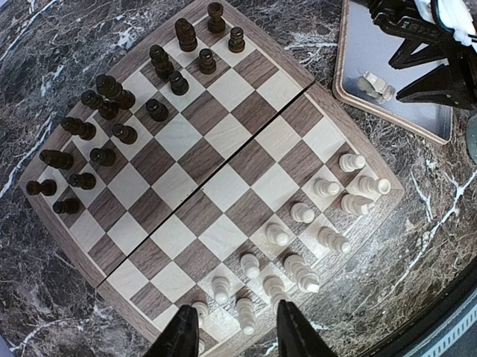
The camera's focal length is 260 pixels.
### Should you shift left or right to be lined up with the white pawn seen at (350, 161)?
Should be right.

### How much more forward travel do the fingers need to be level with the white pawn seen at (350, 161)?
The white pawn seen at (350, 161): 12.7 centimeters.

